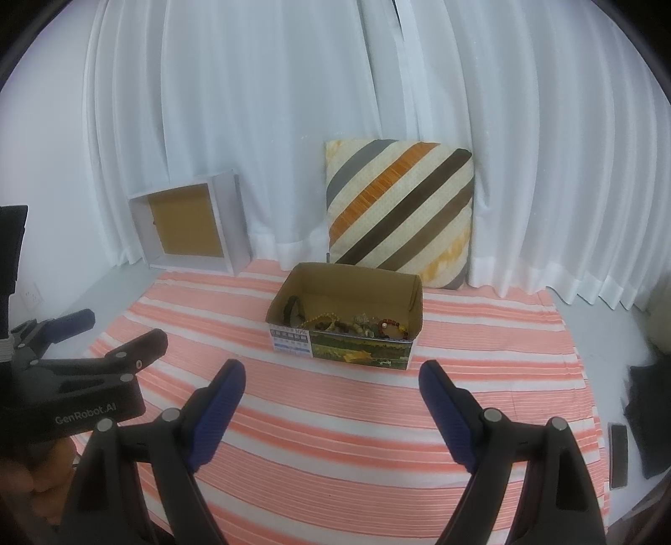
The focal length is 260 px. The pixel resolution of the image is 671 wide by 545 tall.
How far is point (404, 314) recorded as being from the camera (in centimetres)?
58.2

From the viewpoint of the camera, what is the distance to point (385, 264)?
2.114 ft

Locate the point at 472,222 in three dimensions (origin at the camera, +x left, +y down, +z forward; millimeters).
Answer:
(-367, -173, 579)

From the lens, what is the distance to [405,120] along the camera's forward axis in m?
0.537

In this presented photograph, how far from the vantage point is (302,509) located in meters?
0.258

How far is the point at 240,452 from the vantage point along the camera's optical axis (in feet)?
1.088

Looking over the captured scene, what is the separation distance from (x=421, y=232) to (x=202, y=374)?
0.588 meters

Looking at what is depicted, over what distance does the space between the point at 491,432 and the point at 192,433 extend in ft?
0.322

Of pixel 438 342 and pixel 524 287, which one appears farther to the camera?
pixel 524 287

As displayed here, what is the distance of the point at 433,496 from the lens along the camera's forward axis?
25.8 centimetres

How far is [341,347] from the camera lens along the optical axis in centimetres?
45.2

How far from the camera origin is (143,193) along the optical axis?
660 mm

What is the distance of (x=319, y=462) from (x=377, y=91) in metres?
0.790

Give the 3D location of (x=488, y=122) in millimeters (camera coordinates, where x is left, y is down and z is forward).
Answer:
(-367, -391, 422)

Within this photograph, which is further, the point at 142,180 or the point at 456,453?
the point at 142,180

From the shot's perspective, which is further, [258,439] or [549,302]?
[549,302]

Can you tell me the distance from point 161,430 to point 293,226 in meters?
0.664

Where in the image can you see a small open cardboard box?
(415,302)
